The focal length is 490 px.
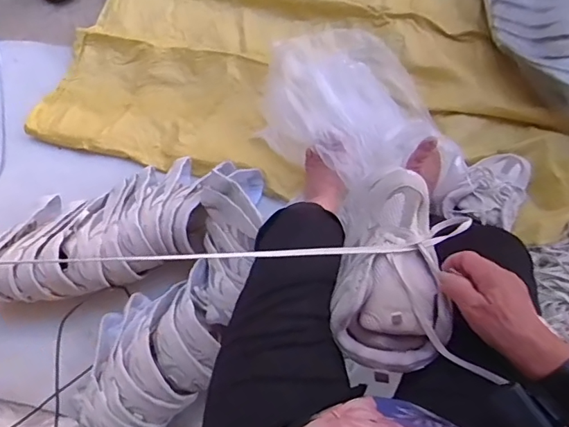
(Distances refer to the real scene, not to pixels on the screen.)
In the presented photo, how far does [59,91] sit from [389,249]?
0.89m

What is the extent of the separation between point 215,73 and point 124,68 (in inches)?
8.73

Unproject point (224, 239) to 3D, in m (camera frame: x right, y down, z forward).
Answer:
(-0.105, 0.046, 0.860)

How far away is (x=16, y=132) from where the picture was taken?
42.00 inches

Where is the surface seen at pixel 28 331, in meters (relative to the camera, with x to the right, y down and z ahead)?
(-0.529, 0.245, 0.990)

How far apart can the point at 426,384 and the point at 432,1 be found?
1091mm

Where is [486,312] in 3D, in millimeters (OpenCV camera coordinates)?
(186, 92, 468)

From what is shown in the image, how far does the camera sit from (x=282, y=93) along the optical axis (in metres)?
0.99

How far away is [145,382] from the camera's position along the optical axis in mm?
777

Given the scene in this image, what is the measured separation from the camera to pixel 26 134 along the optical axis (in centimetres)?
106.6

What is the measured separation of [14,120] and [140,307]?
21.19 inches

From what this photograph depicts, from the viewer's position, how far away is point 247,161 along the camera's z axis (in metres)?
1.05

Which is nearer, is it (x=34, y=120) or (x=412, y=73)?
(x=34, y=120)

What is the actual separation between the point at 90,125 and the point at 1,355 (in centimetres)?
51.4

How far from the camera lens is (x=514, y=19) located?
119.4cm

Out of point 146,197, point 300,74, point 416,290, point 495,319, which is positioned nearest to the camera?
point 495,319

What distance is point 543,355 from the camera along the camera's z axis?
44.9 centimetres

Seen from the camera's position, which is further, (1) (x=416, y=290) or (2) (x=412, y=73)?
(2) (x=412, y=73)

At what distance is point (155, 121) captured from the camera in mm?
1093

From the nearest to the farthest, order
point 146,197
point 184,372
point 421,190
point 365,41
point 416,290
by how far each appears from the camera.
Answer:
point 416,290 → point 421,190 → point 184,372 → point 146,197 → point 365,41

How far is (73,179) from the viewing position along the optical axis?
102.5cm

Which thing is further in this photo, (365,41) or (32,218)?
(365,41)

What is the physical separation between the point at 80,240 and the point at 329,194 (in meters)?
0.47
